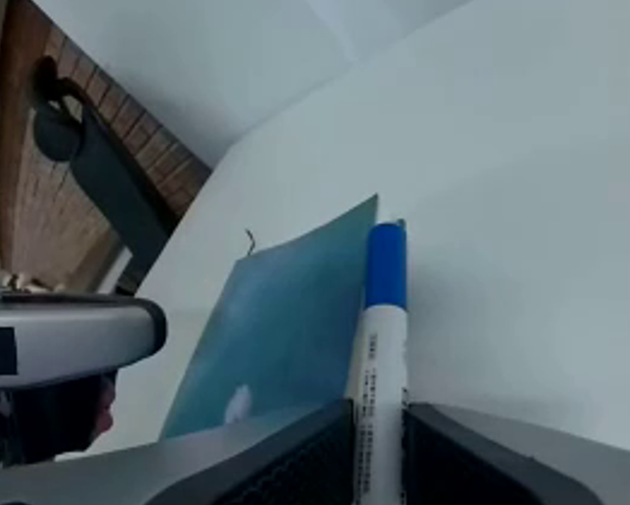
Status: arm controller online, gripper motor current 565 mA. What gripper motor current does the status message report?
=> The status message reports a gripper motor current of 565 mA.
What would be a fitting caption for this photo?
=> A robot gripper holds a marker above a white surface beside a blue-green sheet.
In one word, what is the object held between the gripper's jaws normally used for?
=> Writing
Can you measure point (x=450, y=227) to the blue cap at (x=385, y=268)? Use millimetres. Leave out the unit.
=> 48
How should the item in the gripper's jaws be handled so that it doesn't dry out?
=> Keep its cap firmly on whenever it isn't being used.
